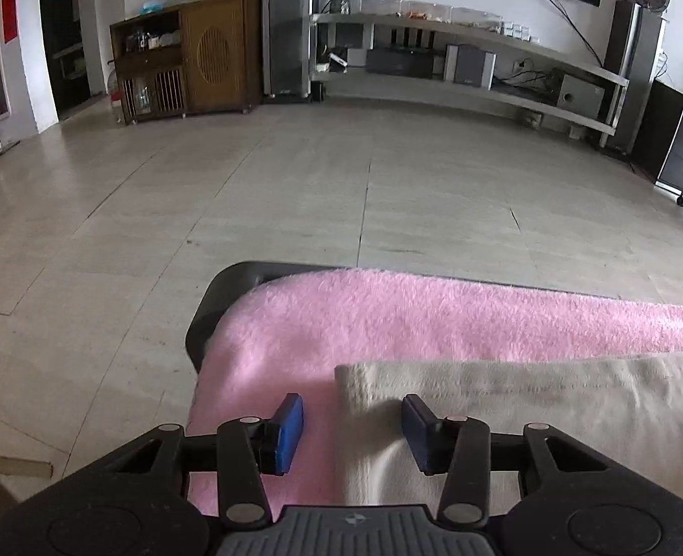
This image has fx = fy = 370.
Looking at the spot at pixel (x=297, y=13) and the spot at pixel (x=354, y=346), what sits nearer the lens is the spot at pixel (x=354, y=346).
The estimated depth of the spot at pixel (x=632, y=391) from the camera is 5.6 inches.
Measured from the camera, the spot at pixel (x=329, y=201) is 39.3 inches away.
